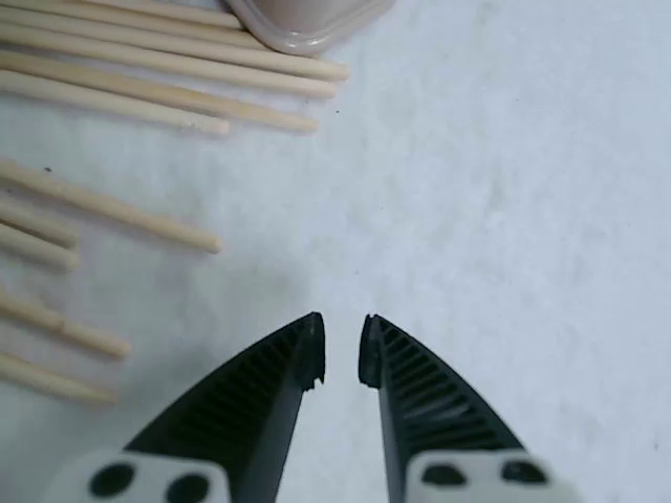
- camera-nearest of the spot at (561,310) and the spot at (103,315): The spot at (103,315).
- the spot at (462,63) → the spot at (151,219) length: 17 cm.
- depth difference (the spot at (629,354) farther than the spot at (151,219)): 8 cm.
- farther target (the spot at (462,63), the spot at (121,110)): The spot at (462,63).
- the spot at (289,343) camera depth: 12 cm.
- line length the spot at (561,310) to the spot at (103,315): 22 cm.
